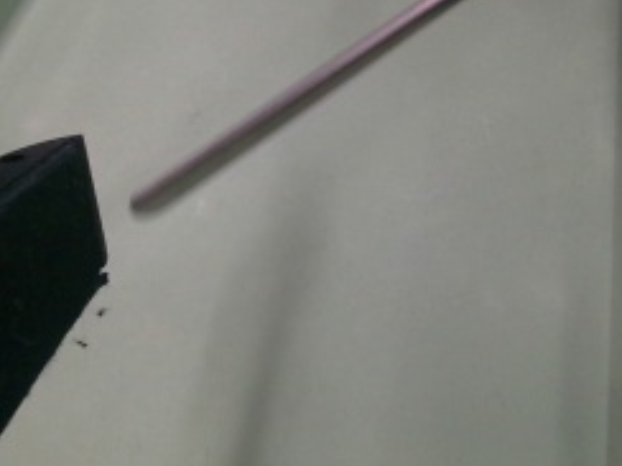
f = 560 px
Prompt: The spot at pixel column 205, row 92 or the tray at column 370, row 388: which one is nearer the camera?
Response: the tray at column 370, row 388

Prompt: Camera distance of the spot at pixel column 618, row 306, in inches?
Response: 7.6 in

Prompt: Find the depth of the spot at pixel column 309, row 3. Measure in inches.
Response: 9.4 in

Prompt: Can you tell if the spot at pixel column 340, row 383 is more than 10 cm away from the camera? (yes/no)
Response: yes

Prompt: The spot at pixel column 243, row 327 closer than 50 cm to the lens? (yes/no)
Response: yes

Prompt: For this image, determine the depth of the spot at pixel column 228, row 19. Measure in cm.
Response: 23.4 cm

